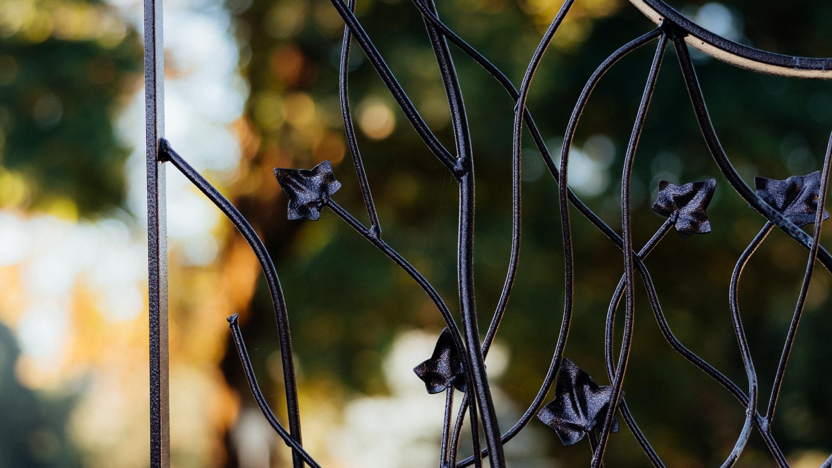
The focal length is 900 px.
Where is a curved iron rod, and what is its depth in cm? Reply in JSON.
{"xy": [269, 278], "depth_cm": 78.2}
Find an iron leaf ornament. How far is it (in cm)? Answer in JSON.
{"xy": [576, 404], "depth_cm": 75.9}
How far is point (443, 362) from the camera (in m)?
0.79
